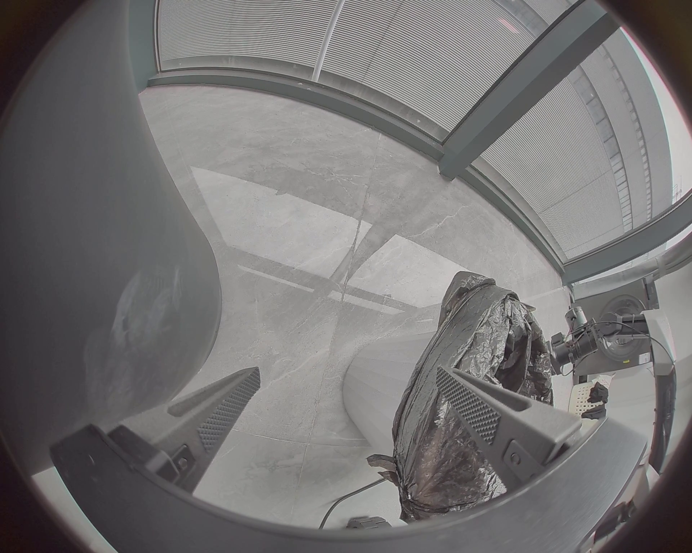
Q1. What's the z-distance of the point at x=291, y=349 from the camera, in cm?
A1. It's 29.0 cm away.

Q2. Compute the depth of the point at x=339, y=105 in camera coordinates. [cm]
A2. 52.6 cm, roughly.

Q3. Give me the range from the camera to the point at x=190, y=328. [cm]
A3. Roughly 14.3 cm from the viewpoint.

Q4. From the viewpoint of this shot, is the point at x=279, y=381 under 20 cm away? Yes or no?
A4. No.

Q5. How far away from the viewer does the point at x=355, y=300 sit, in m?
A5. 0.355 m, roughly.

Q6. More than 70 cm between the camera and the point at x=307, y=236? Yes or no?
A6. No.

